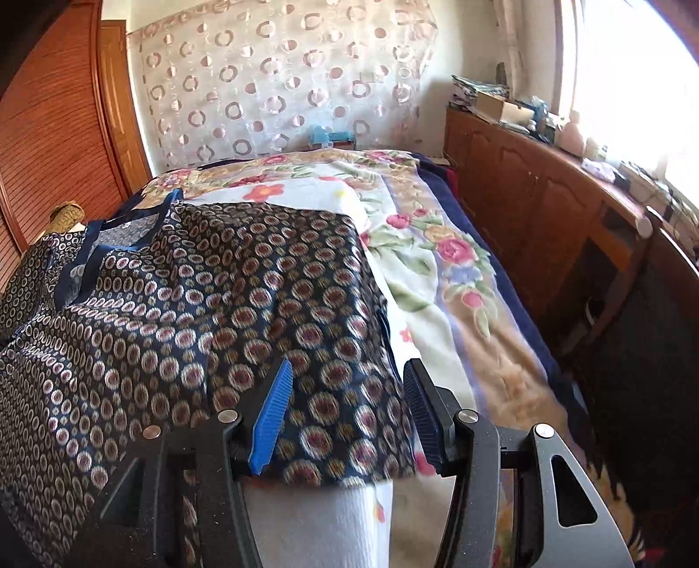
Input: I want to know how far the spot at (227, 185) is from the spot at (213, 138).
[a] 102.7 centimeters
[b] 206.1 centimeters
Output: a
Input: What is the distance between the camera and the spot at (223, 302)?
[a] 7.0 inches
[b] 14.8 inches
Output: a
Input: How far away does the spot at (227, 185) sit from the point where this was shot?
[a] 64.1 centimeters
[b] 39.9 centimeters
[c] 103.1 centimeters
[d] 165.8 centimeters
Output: c
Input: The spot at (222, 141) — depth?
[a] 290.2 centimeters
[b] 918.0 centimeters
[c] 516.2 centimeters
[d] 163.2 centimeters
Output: d
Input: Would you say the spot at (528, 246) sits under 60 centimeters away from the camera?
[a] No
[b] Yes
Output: a
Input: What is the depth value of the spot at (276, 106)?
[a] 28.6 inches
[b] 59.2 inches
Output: b
